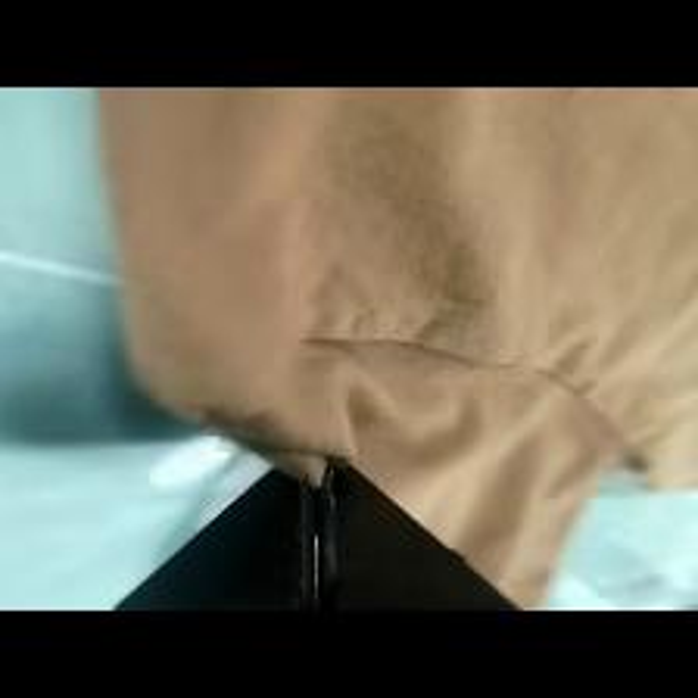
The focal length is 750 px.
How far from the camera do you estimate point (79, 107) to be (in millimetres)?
109

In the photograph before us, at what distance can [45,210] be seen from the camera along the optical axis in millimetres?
116

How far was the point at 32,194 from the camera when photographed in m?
0.114

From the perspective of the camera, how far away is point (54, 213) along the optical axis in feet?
0.384

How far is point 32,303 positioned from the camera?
12.4 cm

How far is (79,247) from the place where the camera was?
12.2 cm
